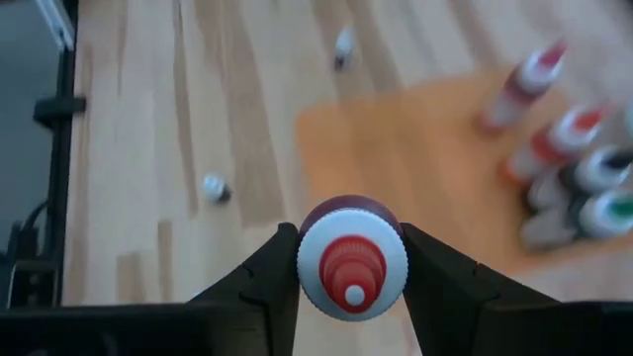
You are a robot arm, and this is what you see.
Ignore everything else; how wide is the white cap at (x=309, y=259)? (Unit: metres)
0.028
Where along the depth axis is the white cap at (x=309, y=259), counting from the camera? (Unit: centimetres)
8.1
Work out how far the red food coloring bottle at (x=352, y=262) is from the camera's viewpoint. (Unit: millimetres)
74
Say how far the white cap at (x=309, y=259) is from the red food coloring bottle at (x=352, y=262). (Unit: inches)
0.5
